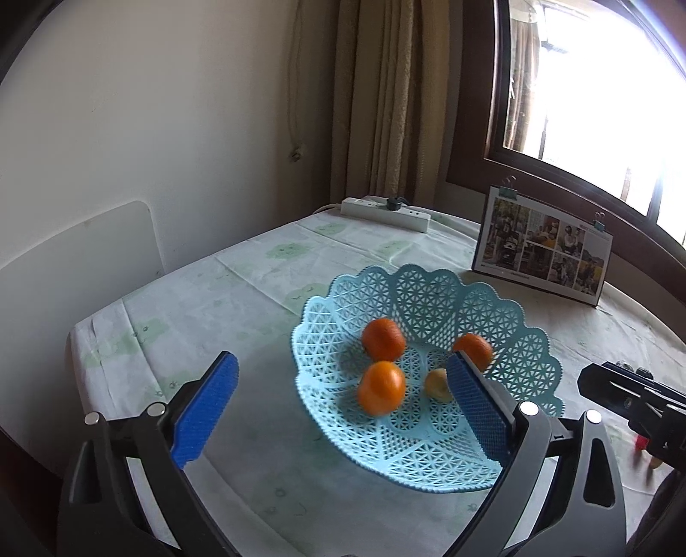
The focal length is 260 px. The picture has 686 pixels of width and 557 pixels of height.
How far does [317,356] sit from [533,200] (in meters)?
0.40

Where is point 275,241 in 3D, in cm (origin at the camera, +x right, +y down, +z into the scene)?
(-10.5, -6.5, 41.7)

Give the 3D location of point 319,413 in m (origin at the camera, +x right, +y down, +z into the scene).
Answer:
(-0.012, 0.076, 0.139)

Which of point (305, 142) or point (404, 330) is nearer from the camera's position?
point (404, 330)

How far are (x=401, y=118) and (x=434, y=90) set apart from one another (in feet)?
0.47

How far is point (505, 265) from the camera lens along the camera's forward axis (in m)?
0.37

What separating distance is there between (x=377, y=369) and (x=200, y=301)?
216 millimetres

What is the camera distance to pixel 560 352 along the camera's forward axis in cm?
23.3

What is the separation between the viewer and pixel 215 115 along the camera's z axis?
1.644 feet

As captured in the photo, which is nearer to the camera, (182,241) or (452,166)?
(182,241)

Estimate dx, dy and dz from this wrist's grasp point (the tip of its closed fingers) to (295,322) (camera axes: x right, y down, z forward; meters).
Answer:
(-0.045, 0.007, 0.131)

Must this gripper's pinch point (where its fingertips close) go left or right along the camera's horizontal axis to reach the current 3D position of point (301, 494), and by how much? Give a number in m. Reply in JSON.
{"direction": "left", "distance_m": 0.024}

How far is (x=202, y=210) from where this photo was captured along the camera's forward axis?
596mm

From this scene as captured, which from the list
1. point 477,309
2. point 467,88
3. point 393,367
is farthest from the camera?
point 467,88

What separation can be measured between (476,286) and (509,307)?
1.66 inches

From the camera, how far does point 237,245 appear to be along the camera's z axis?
396 millimetres

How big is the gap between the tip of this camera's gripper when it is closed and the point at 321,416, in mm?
45

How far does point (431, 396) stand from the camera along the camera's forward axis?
18.5 cm

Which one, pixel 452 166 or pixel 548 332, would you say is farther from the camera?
pixel 452 166

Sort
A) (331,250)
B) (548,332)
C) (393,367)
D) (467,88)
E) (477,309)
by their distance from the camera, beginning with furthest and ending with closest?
1. (467,88)
2. (331,250)
3. (548,332)
4. (477,309)
5. (393,367)

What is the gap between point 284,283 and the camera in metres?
0.32

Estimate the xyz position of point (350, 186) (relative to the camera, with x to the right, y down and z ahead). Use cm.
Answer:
(3.4, -31.9, 84.7)

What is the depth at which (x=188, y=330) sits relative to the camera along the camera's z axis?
23.3cm

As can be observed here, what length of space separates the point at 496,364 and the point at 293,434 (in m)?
0.19

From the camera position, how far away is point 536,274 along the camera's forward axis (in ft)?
1.15

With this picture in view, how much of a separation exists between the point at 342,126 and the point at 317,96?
0.13 meters

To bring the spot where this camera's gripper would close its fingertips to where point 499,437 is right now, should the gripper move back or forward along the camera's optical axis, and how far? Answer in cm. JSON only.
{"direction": "back", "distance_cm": 7.1}
